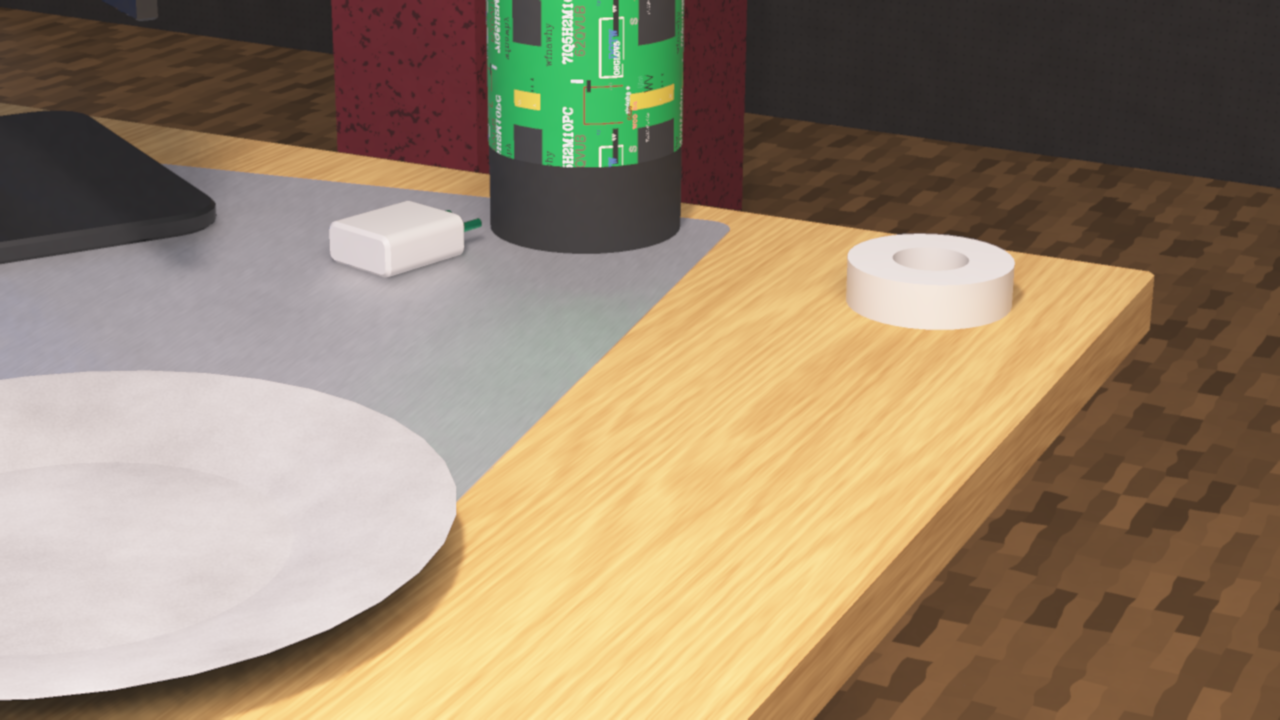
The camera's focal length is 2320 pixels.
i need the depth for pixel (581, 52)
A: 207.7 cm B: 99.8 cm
B
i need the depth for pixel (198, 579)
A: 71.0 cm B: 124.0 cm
A
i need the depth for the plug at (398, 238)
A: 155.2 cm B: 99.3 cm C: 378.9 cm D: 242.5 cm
B
